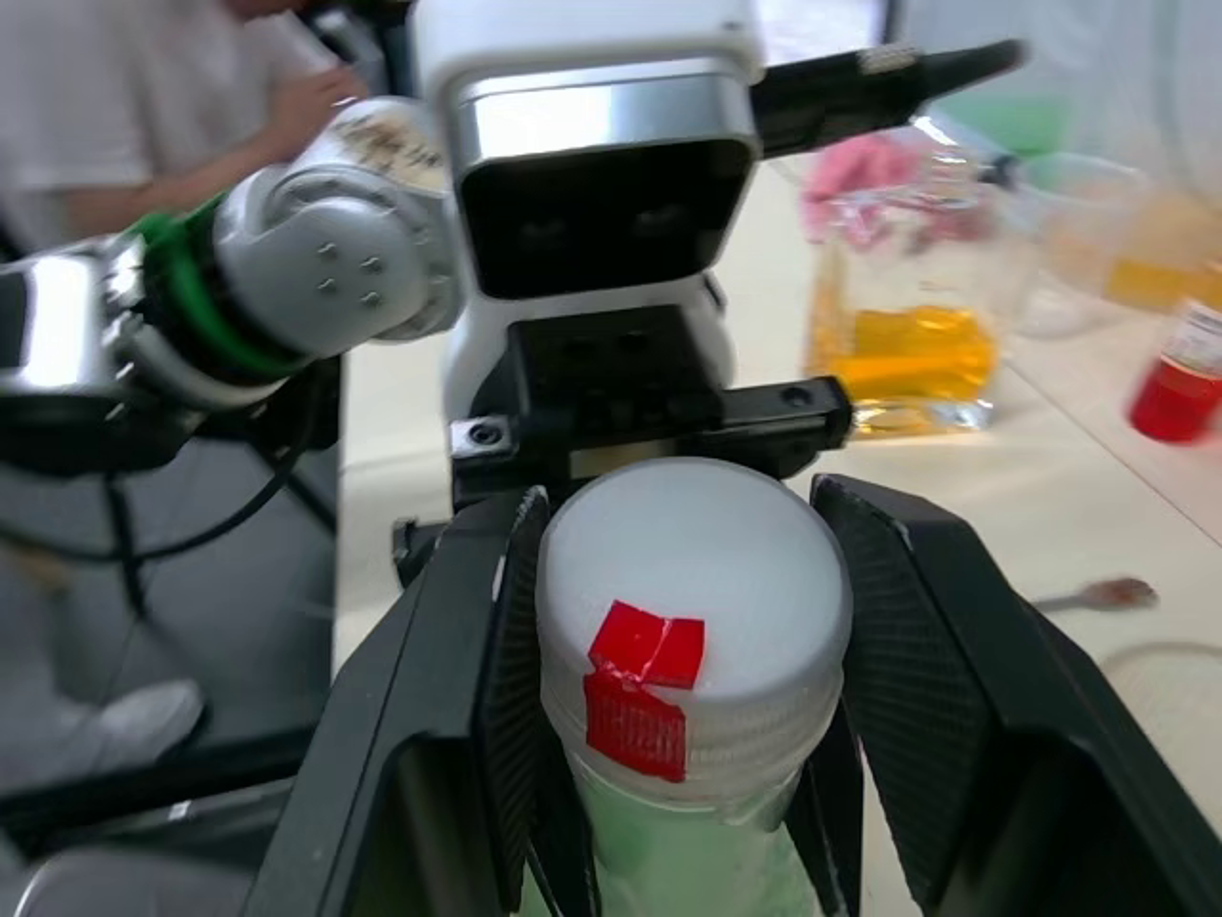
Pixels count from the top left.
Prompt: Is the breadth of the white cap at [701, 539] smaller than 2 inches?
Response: yes

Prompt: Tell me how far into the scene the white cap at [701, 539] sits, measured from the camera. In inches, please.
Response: roughly 3.5 inches

